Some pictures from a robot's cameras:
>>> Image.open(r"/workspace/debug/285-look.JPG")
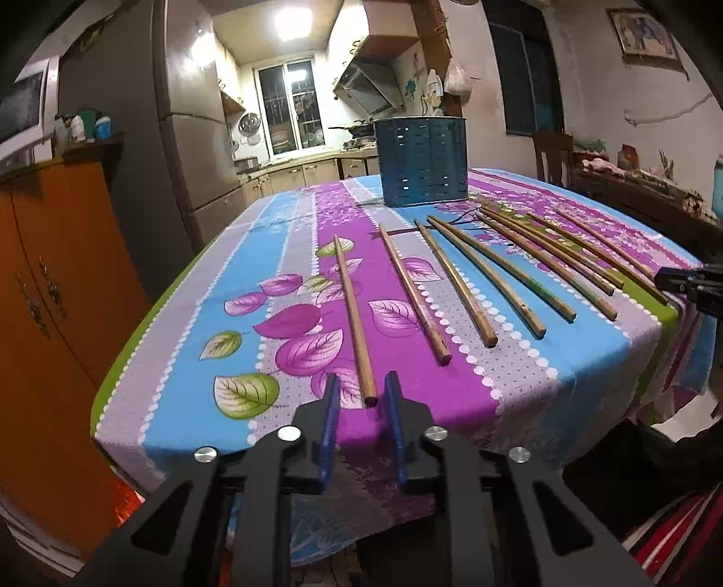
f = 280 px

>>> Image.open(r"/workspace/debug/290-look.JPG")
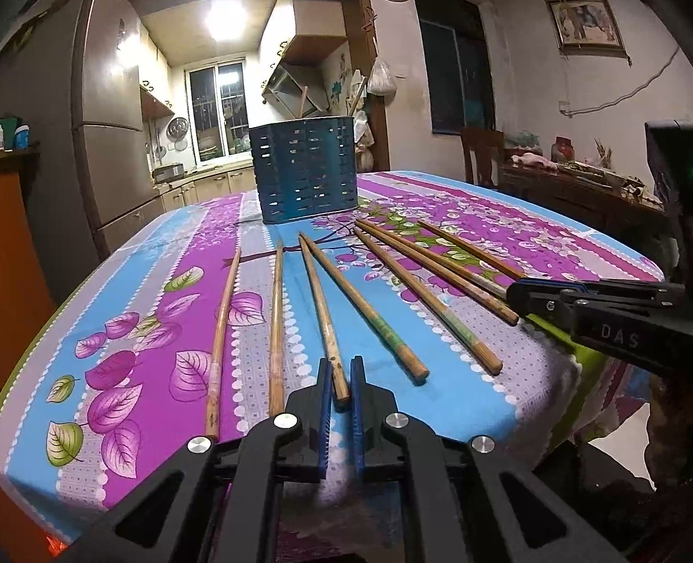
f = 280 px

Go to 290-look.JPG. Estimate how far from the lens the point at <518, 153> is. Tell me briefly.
The point at <518, 153> sits about 1.668 meters away.
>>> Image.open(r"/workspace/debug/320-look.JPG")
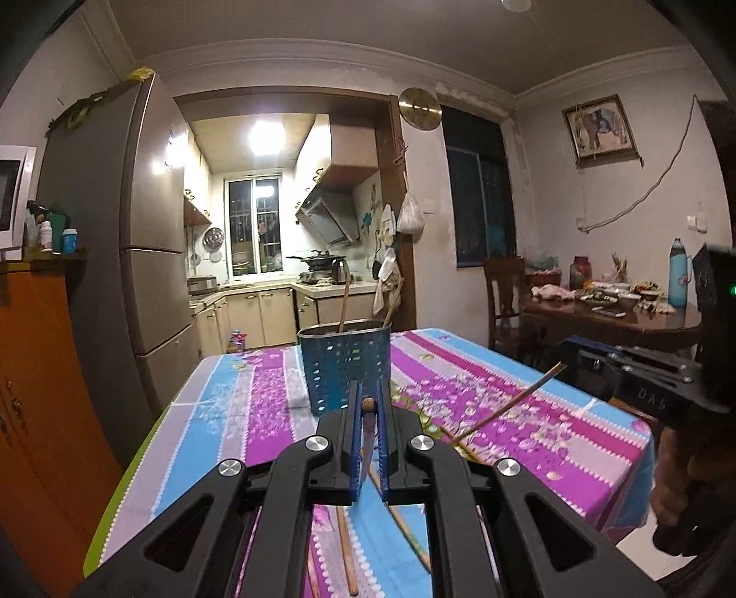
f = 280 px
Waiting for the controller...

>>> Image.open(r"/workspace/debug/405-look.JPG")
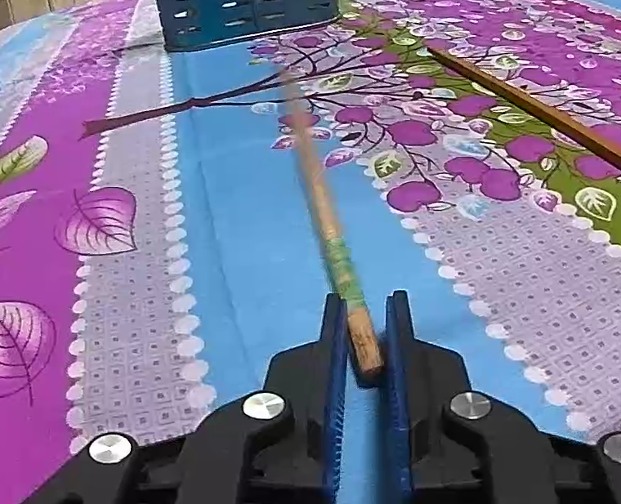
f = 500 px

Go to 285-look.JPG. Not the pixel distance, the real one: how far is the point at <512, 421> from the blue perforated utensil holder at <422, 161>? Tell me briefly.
Around 0.375 meters, point to point.
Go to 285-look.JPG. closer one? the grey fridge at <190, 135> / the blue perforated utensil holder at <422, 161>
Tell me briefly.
Closer: the blue perforated utensil holder
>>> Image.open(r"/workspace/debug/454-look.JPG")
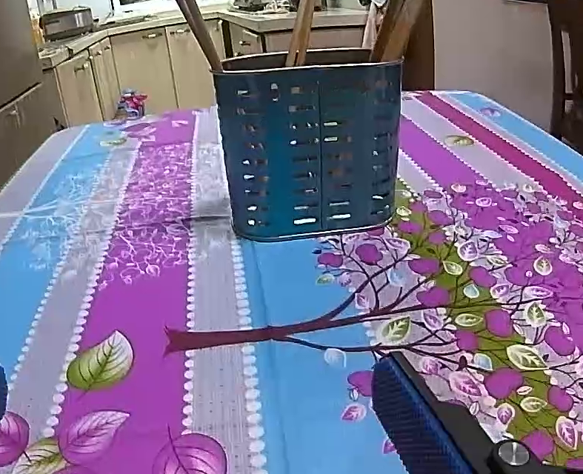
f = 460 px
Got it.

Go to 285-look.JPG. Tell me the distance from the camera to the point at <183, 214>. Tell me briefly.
It's about 0.729 meters away.
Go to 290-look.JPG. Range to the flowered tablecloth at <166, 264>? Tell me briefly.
The flowered tablecloth at <166, 264> sits about 0.295 meters away.
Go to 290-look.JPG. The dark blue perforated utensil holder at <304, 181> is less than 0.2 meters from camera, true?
no
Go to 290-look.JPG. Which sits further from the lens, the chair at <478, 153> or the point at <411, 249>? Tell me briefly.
The chair at <478, 153>, it's more distant.
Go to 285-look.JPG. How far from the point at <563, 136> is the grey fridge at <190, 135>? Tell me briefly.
Best guess: 2.304 meters.
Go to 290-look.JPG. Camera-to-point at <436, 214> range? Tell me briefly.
It's 0.366 meters away.
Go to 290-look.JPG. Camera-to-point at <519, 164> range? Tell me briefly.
That's 1.150 meters.
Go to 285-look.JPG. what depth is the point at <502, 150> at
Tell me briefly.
Somewhere near 1.448 meters.
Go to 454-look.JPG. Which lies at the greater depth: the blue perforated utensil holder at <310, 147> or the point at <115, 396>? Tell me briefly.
That's the blue perforated utensil holder at <310, 147>.
